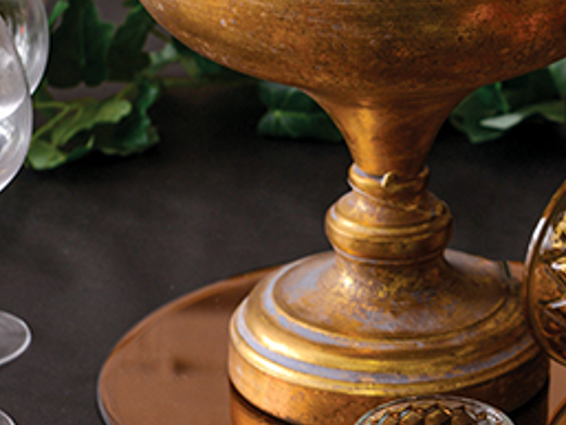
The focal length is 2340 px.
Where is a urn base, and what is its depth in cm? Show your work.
Position in the image: (382, 338)
Opposite edges: (230, 346), (527, 329)
Size in pixels = √((527 − 230)² + (346 − 329)²) = 297 px
Real size ≈ 14.0 cm
Depth = focal length × real size / size in pixels = 2340 × 14.0 / 297 = 110.3 cm
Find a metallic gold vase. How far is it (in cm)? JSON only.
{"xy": [384, 86], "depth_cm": 100.9}
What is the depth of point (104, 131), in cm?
132.8
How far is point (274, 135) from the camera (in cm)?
136.0
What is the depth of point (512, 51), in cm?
101.4
